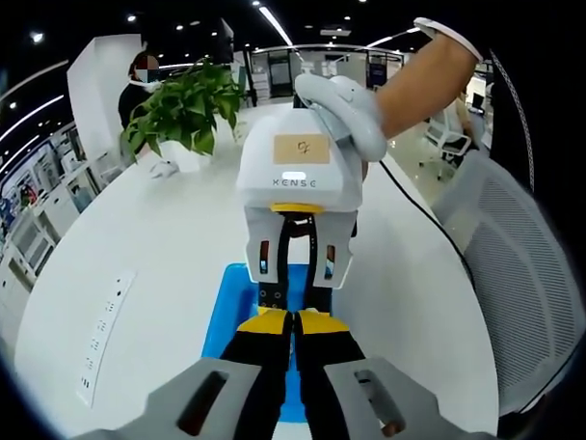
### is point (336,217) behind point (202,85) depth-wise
Nope.

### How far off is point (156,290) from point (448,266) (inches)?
18.4 inches.

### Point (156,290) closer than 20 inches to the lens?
Yep.

